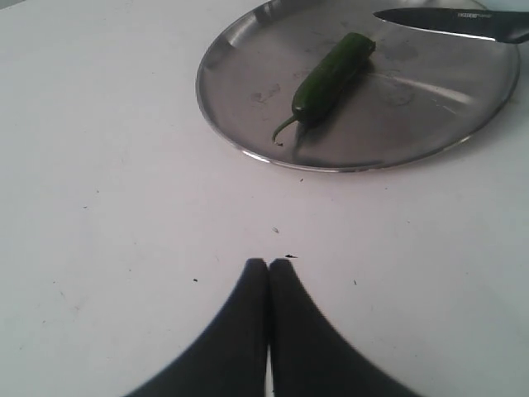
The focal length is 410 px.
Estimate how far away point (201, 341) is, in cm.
7.6
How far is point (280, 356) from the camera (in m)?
0.071
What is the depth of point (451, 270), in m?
0.227
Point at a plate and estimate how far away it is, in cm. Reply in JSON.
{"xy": [428, 88], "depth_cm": 32.9}
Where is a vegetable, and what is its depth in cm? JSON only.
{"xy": [316, 95], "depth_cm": 31.6}
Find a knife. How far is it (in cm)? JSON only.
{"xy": [502, 26], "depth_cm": 33.3}
